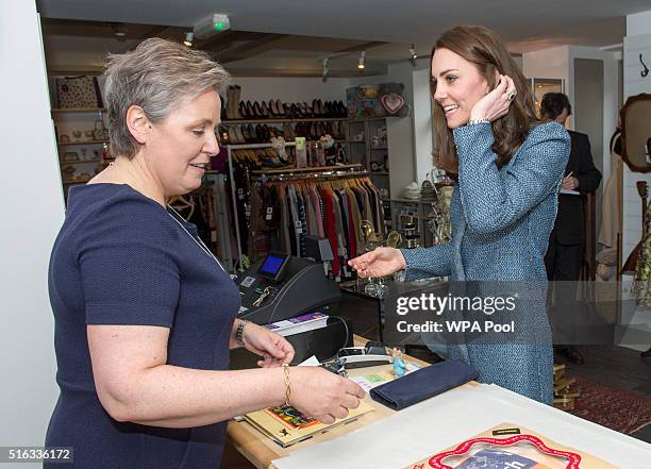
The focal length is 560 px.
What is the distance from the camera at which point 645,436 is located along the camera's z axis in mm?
3041

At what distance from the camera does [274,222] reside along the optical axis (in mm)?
6125

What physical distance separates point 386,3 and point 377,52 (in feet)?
11.8

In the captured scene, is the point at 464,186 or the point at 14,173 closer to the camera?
the point at 464,186

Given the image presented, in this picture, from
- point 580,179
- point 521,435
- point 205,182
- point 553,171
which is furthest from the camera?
point 205,182

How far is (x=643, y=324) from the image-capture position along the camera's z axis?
15.4 ft

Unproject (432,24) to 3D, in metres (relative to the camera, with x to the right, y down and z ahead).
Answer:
(0.91, -1.78, 4.75)

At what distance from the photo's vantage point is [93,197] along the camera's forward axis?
95cm

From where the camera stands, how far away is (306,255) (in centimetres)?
216

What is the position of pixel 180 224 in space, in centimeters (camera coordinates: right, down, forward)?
(-27, -2, 103)

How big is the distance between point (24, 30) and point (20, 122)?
0.29 m

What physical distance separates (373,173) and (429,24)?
13.4 ft

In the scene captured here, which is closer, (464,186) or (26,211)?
(464,186)

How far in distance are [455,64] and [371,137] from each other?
23.7ft

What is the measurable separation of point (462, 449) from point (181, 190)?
0.74 meters

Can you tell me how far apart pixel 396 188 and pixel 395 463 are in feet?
24.3

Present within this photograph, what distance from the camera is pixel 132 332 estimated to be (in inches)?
32.9

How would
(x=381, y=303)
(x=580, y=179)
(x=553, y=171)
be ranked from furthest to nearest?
(x=580, y=179)
(x=381, y=303)
(x=553, y=171)

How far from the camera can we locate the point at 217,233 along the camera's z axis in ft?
23.9

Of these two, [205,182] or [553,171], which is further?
[205,182]

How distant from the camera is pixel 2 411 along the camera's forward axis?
5.84 ft

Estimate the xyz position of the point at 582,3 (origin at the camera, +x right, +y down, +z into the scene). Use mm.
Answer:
(1929, -1733, 4203)

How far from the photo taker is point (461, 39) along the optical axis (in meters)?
1.40
